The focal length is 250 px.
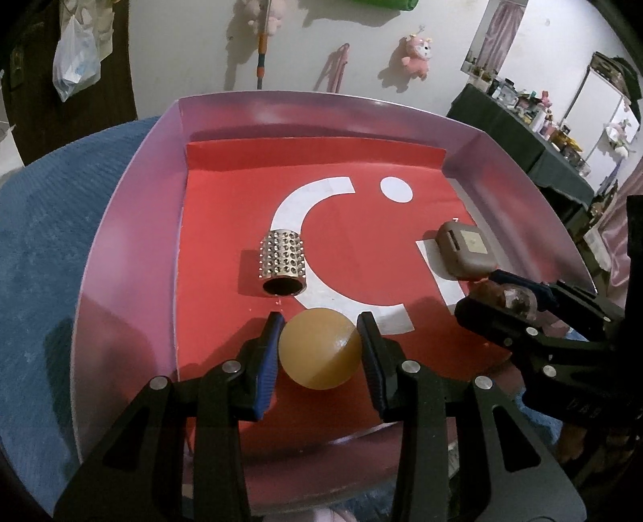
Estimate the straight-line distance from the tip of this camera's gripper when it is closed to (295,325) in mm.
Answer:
28

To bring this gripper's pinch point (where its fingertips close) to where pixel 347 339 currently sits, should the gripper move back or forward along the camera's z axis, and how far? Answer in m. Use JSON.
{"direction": "back", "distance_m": 0.026}

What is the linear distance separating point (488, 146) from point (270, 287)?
27.5 cm

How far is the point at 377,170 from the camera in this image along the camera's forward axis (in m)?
0.222

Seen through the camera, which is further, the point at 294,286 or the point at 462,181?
the point at 462,181

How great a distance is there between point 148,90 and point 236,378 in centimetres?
145.4

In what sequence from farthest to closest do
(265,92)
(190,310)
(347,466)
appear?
(265,92) → (190,310) → (347,466)

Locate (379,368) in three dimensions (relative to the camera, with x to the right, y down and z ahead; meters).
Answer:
(0.021, 0.039, 0.079)

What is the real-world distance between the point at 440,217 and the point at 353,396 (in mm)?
171

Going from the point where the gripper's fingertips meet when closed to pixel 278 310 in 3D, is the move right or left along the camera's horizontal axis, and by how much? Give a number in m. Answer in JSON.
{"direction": "left", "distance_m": 0.022}

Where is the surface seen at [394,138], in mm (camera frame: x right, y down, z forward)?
(73, -113, 212)

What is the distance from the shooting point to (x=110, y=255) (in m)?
0.069

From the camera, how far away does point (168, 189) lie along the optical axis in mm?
134

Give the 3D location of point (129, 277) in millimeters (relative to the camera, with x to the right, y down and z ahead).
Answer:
(-79, 9, 81)

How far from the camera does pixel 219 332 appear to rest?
11.9 cm

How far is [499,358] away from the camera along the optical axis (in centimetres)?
13.5

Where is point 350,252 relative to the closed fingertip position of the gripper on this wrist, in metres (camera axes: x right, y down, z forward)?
(0.022, -0.037, 0.036)

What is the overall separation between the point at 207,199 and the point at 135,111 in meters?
1.386

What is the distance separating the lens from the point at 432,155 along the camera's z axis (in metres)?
0.232

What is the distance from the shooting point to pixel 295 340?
10.1 cm

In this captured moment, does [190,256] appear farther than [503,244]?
No

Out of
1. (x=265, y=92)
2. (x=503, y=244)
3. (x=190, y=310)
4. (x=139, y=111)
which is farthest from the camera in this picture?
(x=139, y=111)

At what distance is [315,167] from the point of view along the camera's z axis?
20.8 centimetres

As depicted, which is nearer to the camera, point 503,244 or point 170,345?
point 170,345

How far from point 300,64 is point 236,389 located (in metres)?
1.292

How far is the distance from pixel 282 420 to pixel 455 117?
1.657 metres

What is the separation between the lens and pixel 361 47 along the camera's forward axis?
0.874 meters
